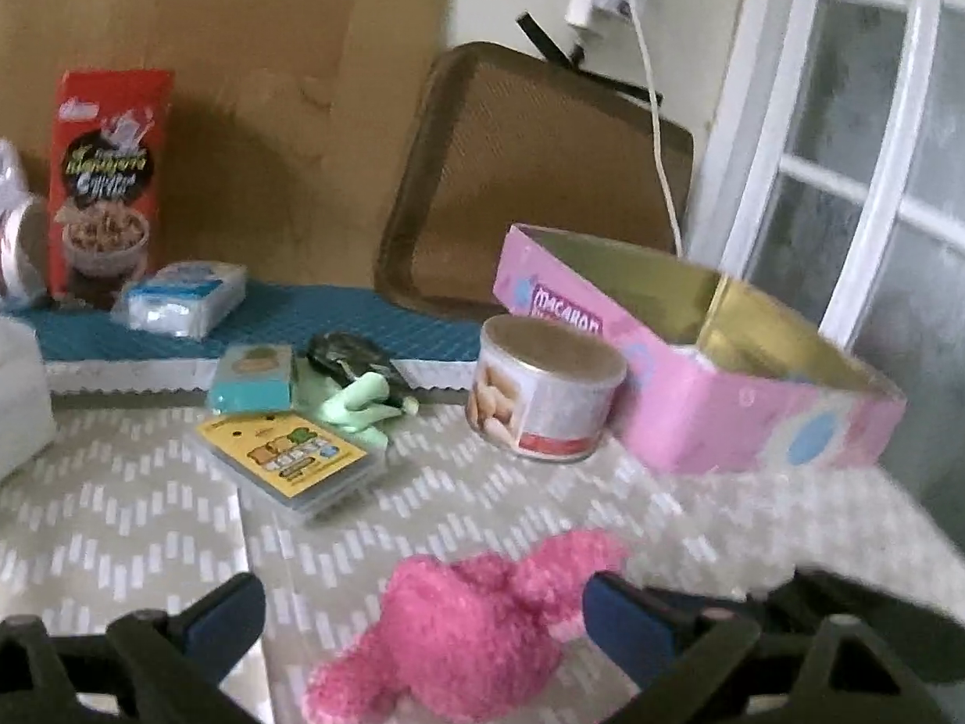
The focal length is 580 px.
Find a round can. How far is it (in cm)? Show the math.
Pixel: (547, 392)
Endpoints: (473, 376), (612, 402)
Span in the image = √((612 - 473)² + (402 - 376)²) = 141 px
Real span ≈ 7.9 cm
Depth = focal length · real span / span in the image = 580 · 7.9 / 141 = 32.5 cm
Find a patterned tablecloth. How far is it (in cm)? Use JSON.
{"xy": [105, 533], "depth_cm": 20.8}
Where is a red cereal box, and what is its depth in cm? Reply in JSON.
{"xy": [109, 181], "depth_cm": 34.2}
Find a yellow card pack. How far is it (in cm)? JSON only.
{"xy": [289, 455], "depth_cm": 25.1}
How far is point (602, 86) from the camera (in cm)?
53.4
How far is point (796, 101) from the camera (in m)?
0.543
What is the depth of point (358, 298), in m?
0.503
